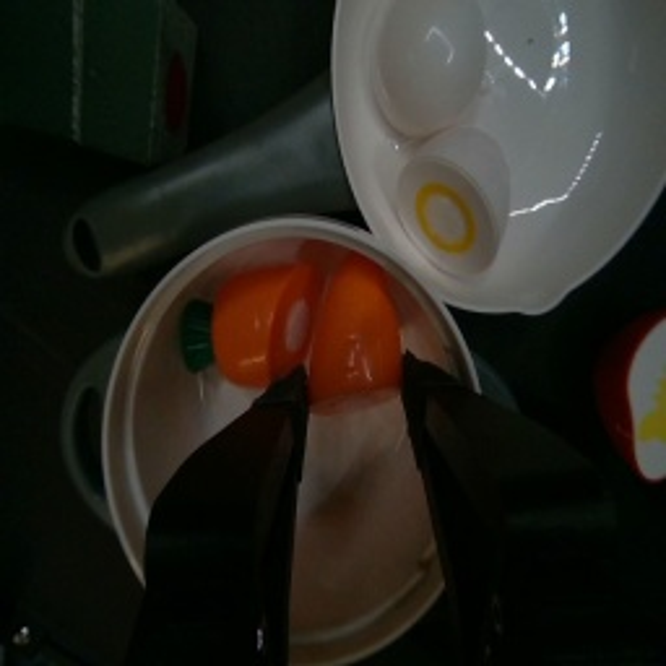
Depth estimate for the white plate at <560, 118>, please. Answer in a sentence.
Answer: The depth is 151 mm.
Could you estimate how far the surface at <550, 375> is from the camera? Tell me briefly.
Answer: Roughly 177 mm from the viewpoint.
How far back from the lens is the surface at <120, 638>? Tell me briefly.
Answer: Close to 208 mm.
